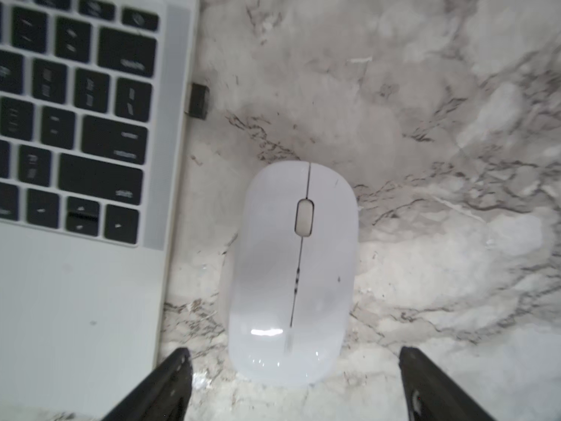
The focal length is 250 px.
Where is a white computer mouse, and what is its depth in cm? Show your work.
Position in the image: (297, 243)
Edges: (276, 384), (310, 163)
Size in the image = sqrt((310 - 276)^2 + (384 - 163)^2) = 224 px
Physical size ≈ 9.9 cm
Depth = focal length * physical size / size in the image = 250 * 9.9 / 224 = 11.0 cm
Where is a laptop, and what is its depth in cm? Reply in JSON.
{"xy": [60, 80], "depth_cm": 11.4}
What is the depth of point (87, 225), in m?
0.124
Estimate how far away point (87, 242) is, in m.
0.126
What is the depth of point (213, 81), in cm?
12.4
